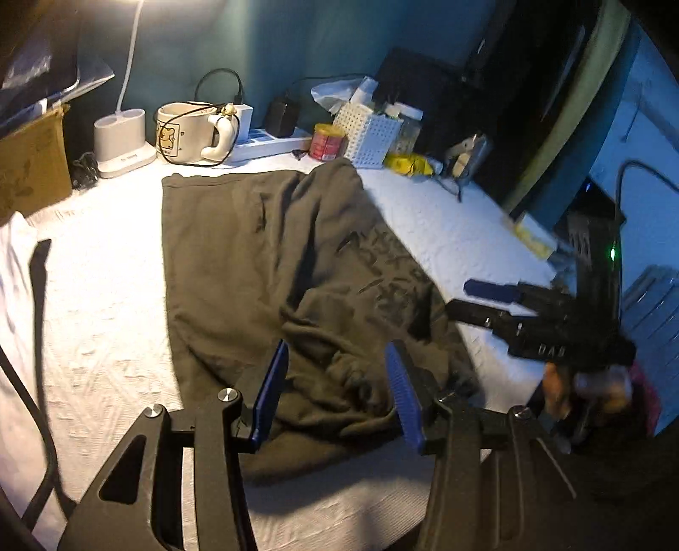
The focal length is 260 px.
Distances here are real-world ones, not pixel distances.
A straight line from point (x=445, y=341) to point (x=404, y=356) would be 14.8 cm long.
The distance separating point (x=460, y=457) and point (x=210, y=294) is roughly 19.8 cm.
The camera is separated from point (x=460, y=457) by 4.9 cm.
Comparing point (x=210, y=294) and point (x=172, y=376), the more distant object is point (x=210, y=294).
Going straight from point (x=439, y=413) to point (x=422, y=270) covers 20.8 cm.
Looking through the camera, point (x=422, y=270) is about 26.4 cm away.
